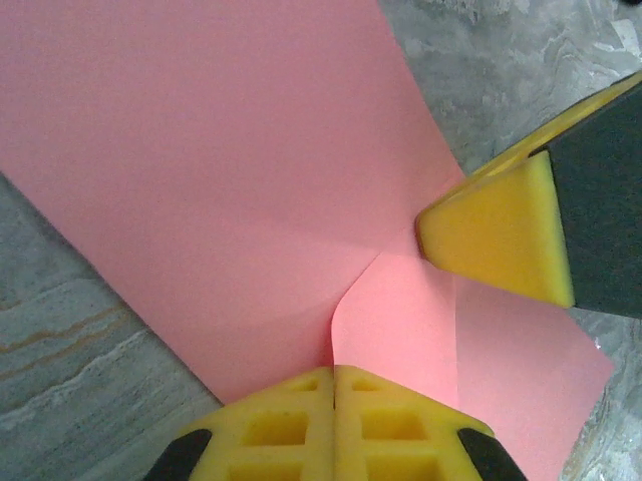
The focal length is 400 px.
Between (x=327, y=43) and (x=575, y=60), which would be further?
(x=575, y=60)

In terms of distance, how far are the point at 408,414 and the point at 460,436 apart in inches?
0.45

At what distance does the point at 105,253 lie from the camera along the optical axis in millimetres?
71

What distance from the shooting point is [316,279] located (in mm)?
96

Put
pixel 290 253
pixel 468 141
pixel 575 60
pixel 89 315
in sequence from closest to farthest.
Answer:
pixel 89 315
pixel 290 253
pixel 468 141
pixel 575 60

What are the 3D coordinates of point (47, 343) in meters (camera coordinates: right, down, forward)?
(-0.047, 0.017, 0.066)

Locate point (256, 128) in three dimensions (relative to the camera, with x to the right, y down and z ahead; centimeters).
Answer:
(-1.6, -2.6, 8.9)

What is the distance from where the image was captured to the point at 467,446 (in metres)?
0.058

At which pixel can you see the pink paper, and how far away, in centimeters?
(221, 171), 8.4 centimeters

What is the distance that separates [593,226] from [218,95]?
0.277ft

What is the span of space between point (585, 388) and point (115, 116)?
19.9 cm

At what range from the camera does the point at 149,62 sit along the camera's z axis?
7.7cm

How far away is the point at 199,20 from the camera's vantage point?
8.4 cm

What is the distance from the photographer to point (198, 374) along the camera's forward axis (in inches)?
3.12

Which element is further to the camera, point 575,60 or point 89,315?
point 575,60

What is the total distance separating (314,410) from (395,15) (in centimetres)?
11.1

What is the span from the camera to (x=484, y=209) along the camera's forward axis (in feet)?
0.310

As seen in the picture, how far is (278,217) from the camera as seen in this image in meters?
0.091
